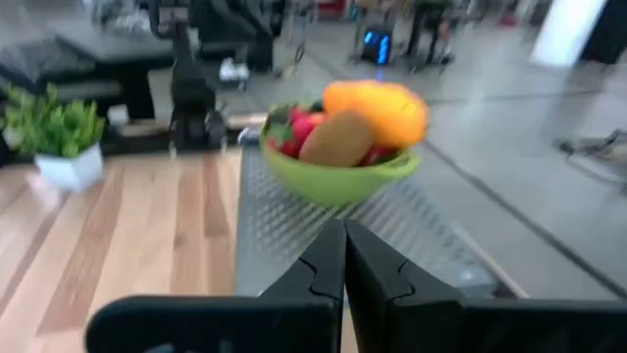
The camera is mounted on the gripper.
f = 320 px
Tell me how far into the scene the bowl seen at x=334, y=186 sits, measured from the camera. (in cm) The bowl seen at x=334, y=186 sits about 29.0 centimetres away.
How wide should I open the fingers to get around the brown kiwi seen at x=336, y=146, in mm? Roughly 61 millimetres.
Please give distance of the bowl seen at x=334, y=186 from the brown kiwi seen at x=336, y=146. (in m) Around 0.037 metres.
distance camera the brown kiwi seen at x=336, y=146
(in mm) About 279 millimetres.
